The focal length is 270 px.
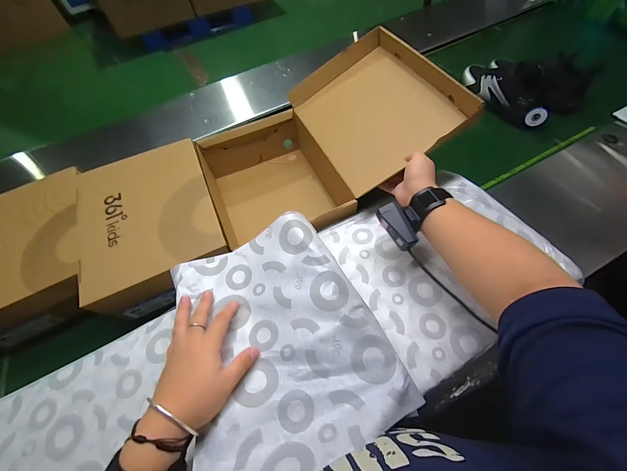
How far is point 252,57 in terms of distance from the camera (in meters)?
1.92

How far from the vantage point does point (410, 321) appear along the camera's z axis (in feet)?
1.28

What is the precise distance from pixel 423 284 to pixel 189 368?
332 mm

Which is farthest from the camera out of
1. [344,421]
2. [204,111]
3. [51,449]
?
[204,111]

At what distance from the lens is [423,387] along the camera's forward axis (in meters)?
0.35

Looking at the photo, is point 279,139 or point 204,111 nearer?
point 279,139

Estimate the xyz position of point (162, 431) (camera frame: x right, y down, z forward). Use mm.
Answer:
(-130, 168, 231)

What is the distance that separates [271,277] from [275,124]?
436mm

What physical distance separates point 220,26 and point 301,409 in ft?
7.93

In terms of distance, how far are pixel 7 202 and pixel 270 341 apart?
2.072ft

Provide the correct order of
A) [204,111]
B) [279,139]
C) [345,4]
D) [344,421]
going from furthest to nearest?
[345,4]
[204,111]
[279,139]
[344,421]

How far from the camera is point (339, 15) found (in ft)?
5.63

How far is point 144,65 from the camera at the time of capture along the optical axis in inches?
69.72

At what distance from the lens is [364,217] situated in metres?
0.50

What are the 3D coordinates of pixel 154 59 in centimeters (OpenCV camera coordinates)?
(-104.9, -115.9, 176.5)

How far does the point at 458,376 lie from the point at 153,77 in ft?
7.55

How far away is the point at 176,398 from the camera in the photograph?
0.25 metres

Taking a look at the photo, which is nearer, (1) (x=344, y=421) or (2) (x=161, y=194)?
(1) (x=344, y=421)

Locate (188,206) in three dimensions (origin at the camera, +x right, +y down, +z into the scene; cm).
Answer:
(-23.6, -5.5, 50.8)

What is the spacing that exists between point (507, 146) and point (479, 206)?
404mm

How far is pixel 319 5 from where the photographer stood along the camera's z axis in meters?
1.73

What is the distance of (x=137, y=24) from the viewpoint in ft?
5.63

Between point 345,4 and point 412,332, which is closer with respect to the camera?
point 412,332
